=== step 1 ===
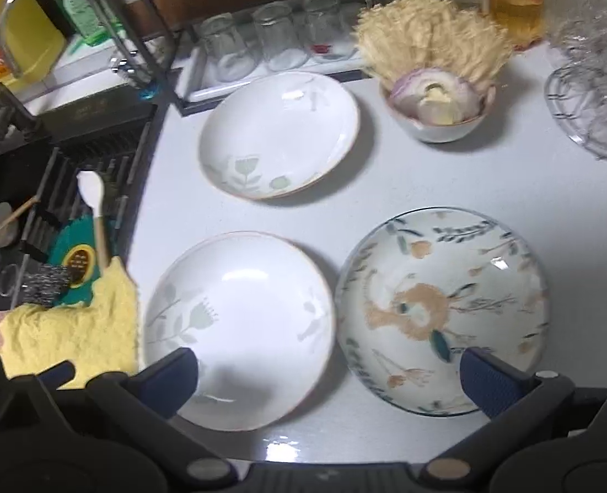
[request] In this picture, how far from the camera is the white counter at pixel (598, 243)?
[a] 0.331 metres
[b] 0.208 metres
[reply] [a] 0.331 metres
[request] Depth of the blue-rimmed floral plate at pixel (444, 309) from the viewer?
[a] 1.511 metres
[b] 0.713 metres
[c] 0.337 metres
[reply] [c] 0.337 metres
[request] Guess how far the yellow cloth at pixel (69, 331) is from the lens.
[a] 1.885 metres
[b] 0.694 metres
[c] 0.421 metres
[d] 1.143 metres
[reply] [c] 0.421 metres
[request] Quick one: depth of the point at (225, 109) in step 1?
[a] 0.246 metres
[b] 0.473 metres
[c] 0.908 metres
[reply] [b] 0.473 metres
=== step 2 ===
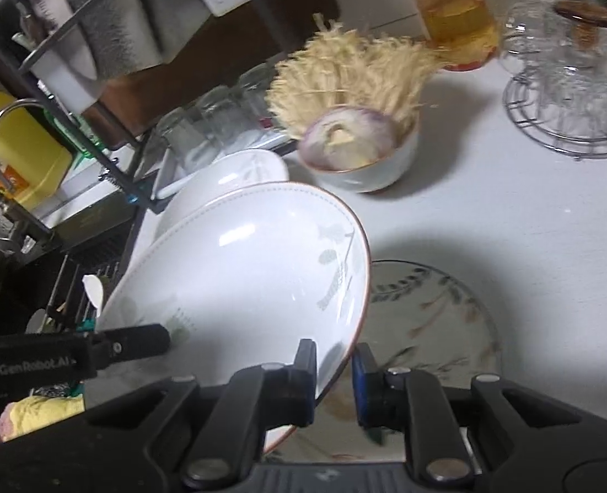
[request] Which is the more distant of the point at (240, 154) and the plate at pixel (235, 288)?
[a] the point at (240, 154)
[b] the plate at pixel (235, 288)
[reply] [a] the point at (240, 154)
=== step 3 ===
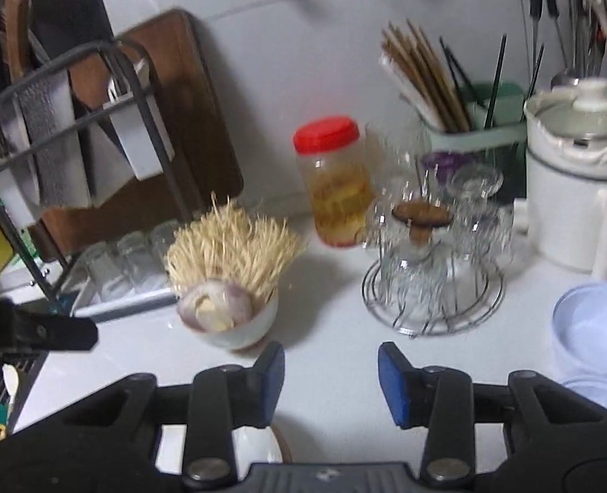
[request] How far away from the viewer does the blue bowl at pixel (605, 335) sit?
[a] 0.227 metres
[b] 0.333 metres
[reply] [b] 0.333 metres
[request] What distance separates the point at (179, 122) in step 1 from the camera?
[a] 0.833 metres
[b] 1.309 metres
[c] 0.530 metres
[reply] [c] 0.530 metres
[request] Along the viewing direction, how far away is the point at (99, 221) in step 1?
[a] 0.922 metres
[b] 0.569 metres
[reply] [b] 0.569 metres
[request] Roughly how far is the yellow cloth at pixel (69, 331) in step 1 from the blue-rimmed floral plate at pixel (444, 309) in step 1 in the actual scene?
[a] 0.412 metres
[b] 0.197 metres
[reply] [a] 0.412 metres
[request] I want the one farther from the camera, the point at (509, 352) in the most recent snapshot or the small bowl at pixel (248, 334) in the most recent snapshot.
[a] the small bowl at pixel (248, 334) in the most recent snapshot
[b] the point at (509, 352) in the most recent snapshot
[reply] [a] the small bowl at pixel (248, 334) in the most recent snapshot
